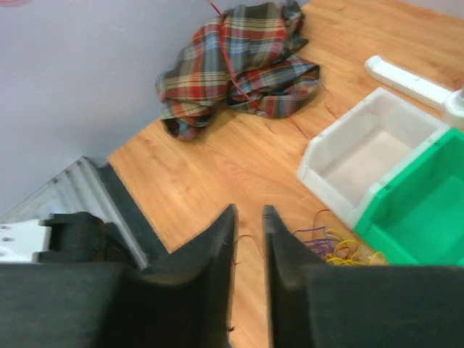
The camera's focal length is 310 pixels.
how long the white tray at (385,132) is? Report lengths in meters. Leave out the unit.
0.186
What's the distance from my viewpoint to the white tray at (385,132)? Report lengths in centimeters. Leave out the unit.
51.5
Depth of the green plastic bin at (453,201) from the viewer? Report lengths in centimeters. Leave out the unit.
42.7
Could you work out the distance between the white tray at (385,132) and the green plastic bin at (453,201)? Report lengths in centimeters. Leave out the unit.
15.1
